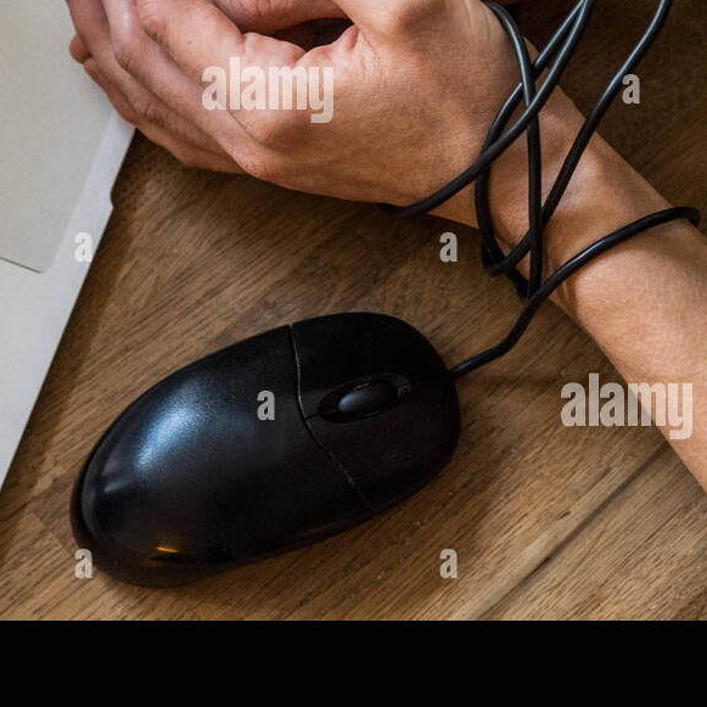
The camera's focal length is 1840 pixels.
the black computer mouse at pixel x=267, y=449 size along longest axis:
11.9 cm
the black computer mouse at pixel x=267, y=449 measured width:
6.2 cm
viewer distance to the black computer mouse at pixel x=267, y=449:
53.8 cm
